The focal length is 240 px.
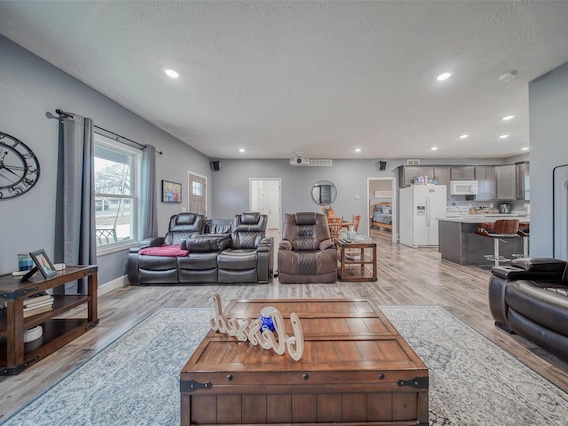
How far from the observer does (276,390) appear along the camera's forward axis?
1.10 metres

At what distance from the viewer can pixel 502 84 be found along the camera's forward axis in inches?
112

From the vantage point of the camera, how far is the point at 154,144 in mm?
4535

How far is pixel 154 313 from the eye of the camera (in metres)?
2.67

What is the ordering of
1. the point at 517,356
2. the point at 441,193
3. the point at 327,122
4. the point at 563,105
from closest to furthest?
the point at 517,356
the point at 563,105
the point at 327,122
the point at 441,193

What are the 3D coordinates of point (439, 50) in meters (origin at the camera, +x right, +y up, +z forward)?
(1.50, 1.56, 2.21)

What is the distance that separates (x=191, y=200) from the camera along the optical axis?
606 centimetres

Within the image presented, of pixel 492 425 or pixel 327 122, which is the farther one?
pixel 327 122

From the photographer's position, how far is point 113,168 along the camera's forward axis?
12.4 feet

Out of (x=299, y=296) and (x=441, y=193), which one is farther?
(x=441, y=193)

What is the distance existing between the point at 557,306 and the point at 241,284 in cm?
337

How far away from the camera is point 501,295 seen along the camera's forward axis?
6.67ft

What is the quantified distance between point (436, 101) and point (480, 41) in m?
1.28

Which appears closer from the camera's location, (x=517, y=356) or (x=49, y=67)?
(x=517, y=356)

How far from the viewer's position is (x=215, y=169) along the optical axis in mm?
7331

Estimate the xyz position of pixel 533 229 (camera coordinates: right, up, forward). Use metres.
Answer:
(3.11, -0.20, 2.81)

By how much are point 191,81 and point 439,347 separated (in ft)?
12.1

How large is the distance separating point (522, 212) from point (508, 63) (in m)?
5.98

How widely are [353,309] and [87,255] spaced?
9.83 ft

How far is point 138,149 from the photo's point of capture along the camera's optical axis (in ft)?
13.4

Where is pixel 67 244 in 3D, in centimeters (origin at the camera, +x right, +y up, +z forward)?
(-231, -34, 268)

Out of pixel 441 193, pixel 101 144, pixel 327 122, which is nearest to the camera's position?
pixel 101 144

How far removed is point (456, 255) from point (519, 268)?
9.31ft
